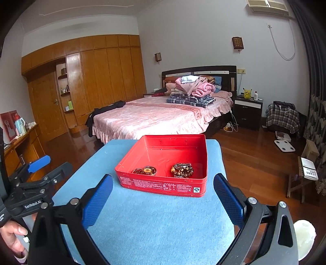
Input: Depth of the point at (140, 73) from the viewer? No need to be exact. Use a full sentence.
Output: The point at (140, 73) has a depth from the camera of 12 ft.
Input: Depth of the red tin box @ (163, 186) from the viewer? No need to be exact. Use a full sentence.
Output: The red tin box @ (163, 186) has a depth from the camera of 1 ft.
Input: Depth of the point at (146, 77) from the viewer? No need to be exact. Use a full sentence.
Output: The point at (146, 77) has a depth from the camera of 12 ft.
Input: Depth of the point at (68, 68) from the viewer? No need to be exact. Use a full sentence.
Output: The point at (68, 68) has a depth from the camera of 7 ft.
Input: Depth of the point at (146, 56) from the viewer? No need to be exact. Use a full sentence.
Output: The point at (146, 56) has a depth from the camera of 11 ft.
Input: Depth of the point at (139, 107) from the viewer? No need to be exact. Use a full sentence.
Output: The point at (139, 107) has a depth from the camera of 6 ft.
